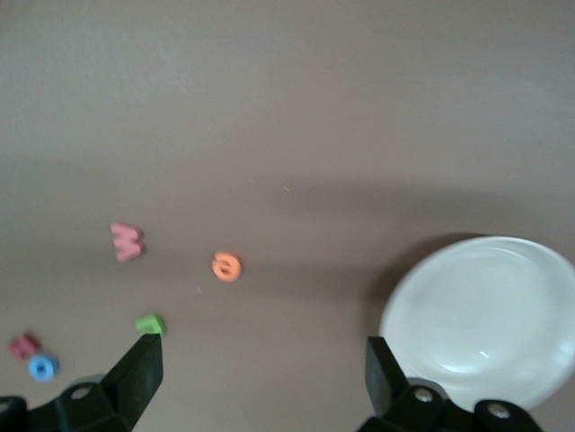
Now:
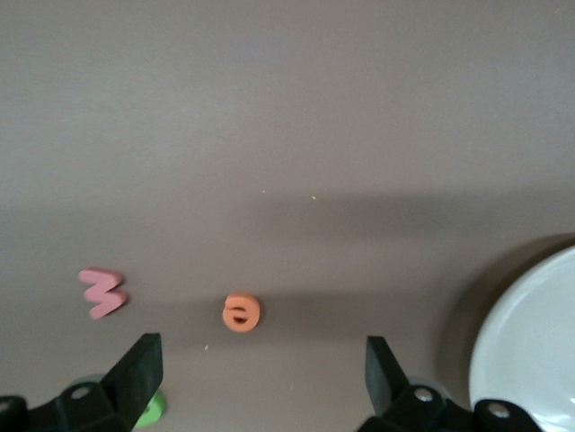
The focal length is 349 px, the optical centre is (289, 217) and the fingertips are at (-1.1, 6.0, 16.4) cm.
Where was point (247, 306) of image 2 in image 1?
[232, 263]
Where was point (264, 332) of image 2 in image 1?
[242, 283]
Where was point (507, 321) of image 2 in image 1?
[405, 294]
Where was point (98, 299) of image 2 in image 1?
[123, 247]
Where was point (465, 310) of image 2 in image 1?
[382, 283]
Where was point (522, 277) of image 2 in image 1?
[422, 260]
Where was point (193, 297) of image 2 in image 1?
[193, 251]
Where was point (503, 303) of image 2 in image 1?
[405, 279]
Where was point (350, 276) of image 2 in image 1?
[308, 248]
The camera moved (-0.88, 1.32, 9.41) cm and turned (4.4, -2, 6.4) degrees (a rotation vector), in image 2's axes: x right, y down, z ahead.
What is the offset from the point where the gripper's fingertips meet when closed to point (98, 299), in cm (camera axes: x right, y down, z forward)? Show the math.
Match in image 1: (123, 247)
Lens distortion: small
Corrected for the turn = (123, 247) rotated by (-4.4, 2, -6.4) degrees = (142, 291)
Shift in x = 142 − 98 = 44 px
Pixels from centre = 142 − 289 = -147 px
Depth = (focal length × move right − pixels from centre × move ahead) ÷ shift = (349 × (-0.88) − (-147) × 9.41) ÷ 44 = (-307.12 − (-1383.27)) ÷ 44 = 1076.15 ÷ 44 = 24.5 cm
Right of the camera ≈ -13.6 cm
Down from the camera ≈ 5.8 cm
From the fingertips = (right, down, depth) − fingertips = (-13.6, 5.8, 24.5) − (-1.1, 6.0, 16.4) = (-12.5, -0.2, 8.1) cm
Between the fingers? no
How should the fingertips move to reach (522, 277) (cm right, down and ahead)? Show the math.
Match in image 1: (422, 260)
Lens distortion: small
Corrected for the turn = (422, 260) rotated by (-4.4, 2, -6.4) degrees = (443, 272)
Shift in x = 443 − 522 = -79 px
Pixels from centre = 443 − 289 = 154 px
Depth = (focal length × move right − pixels from centre × move ahead) ÷ shift = (349 × (-0.88) − 154 × 9.41) ÷ (-79) = (-307.12 − 1449.14) ÷ (-79) = -1756.26 ÷ (-79) = 22.2 cm
Right of the camera ≈ 15.0 cm
Down from the camera ≈ 3.9 cm
From the fingertips = (right, down, depth) − fingertips = (15.0, 3.9, 22.2) − (-1.1, 6.0, 16.4) = (16.1, -2.1, 5.8) cm
Between the fingers? no
